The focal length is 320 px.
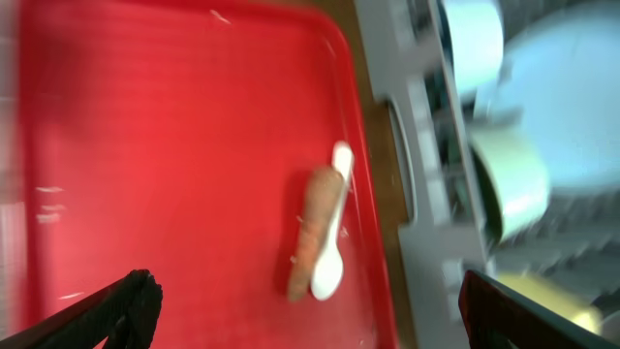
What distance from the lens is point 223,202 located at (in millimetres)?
283

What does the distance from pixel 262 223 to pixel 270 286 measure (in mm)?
58

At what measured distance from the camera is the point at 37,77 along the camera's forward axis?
0.783ft

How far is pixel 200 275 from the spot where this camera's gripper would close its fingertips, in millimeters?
200

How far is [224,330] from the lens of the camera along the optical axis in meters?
0.266

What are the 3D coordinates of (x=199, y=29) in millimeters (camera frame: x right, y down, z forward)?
(-107, -140, 299)

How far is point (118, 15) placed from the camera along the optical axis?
27.1cm

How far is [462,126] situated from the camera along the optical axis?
0.284 m

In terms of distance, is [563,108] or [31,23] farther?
[563,108]

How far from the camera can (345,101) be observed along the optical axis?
1.150 ft

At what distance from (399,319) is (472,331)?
0.281 meters

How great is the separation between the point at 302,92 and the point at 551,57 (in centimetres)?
28.9

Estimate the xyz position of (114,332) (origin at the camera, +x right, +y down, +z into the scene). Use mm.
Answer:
(-48, 39, 77)

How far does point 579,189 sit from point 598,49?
0.150 m

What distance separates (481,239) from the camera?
272 mm

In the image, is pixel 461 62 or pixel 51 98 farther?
pixel 461 62

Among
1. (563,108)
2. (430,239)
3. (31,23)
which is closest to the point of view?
(31,23)

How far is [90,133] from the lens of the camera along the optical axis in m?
0.249

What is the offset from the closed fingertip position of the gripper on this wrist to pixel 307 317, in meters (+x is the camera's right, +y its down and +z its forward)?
(-0.002, 0.101, 0.202)

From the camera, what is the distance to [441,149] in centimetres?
31.1

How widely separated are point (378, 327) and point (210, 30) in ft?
1.125

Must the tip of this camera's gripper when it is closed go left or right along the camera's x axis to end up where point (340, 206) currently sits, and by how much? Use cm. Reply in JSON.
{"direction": "right", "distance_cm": 3.2}

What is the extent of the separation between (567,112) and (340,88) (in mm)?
256

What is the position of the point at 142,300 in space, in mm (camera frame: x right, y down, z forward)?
(-46, 34, 87)

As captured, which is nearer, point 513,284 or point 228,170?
point 228,170

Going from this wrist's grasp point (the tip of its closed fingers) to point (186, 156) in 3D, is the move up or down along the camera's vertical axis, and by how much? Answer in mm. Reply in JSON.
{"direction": "up", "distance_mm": 51}

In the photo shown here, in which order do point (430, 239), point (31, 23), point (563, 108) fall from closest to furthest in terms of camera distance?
point (31, 23) → point (430, 239) → point (563, 108)
